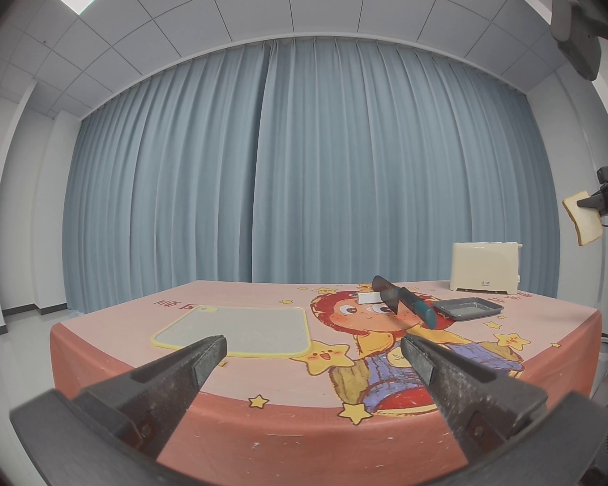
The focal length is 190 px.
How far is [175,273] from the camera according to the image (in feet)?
4.06

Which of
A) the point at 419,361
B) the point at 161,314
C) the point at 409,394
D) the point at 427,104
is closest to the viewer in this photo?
the point at 419,361

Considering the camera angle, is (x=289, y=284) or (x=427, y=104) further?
(x=427, y=104)

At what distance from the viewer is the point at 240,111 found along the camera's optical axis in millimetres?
1226

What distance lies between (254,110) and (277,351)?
1.54 meters

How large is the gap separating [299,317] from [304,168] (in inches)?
41.61

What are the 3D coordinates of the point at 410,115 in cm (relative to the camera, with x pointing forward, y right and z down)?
(113.1, 80.5, -97.7)

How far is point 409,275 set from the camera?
44.18 inches

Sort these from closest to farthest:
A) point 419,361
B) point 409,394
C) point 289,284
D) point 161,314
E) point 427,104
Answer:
point 419,361, point 409,394, point 161,314, point 289,284, point 427,104

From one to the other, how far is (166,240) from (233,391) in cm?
150.1

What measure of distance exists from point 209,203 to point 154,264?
698 millimetres

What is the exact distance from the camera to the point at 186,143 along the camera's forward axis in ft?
4.08

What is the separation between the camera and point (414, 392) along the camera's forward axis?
141mm

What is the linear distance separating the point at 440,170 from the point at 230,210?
1.50 m

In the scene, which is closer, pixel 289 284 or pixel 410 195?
pixel 289 284

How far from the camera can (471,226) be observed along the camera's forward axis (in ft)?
3.54

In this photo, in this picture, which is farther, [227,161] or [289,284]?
[227,161]

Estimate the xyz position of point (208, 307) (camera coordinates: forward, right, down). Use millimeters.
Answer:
(406, -230, 155)

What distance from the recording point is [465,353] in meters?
0.19

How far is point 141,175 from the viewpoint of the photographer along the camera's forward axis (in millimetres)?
1279

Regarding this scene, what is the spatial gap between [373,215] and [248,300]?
950 mm

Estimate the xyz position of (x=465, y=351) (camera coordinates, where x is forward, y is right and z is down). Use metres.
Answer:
(0.191, 0.233, 0.156)

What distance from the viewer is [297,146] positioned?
3.927 feet
